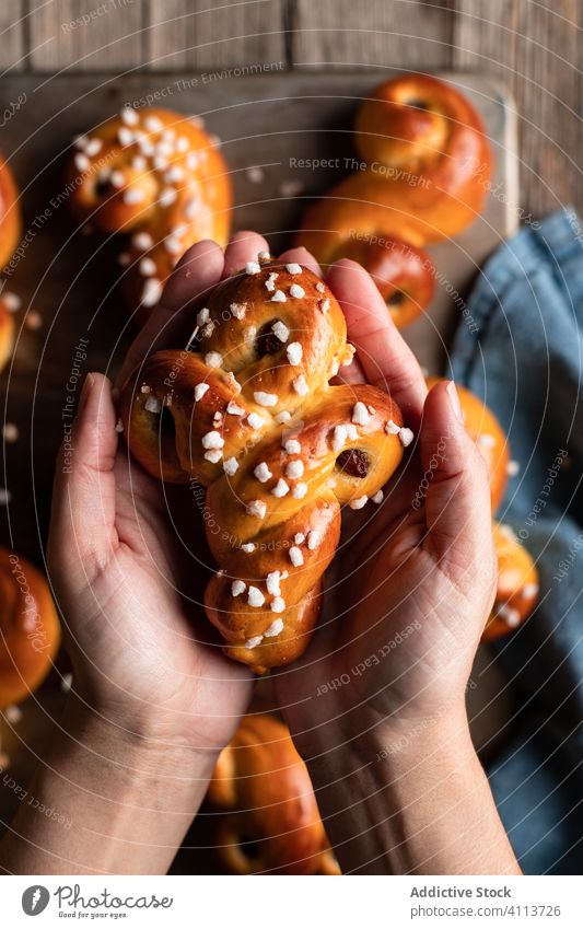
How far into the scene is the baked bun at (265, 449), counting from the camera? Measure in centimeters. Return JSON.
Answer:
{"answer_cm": 49.5}
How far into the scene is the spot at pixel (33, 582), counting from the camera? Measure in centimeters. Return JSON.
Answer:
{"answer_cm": 62.6}
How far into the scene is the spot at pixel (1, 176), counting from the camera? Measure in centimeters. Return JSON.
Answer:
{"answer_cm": 63.8}
